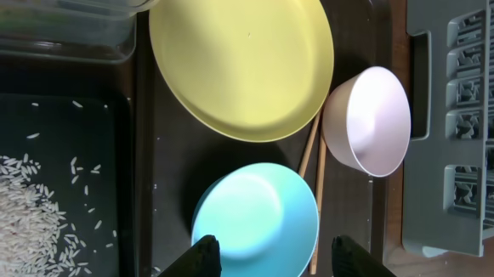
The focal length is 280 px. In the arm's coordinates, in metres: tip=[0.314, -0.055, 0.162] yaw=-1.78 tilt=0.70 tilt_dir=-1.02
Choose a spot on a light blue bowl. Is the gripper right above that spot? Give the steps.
Light blue bowl: at (256, 220)
Spot straight below the gripper: (172, 190)
Gap right in the image: about 0.079 m
Gap up in the image: about -0.034 m
Image right, in the arm's axes = (cos(yaw), sin(yaw)) = (cos(-1.78), sin(-1.78)) = (-0.208, -0.978)
Image up, in the arm's axes = (-sin(yaw), cos(yaw)) = (0.978, -0.208)
Move = gap right * image right + gap up * image up = 0.079 * (-0.208, -0.978) + (-0.034) * (0.978, -0.208) = (-0.050, -0.070) m
New position = tip + move = (0.314, -0.055) + (-0.050, -0.070) = (0.264, -0.125) m
Distance to move = sqrt((-0.050)^2 + (-0.070)^2) = 0.086 m
Lined up (within 0.02 m)? 0.086 >= 0.02, so no
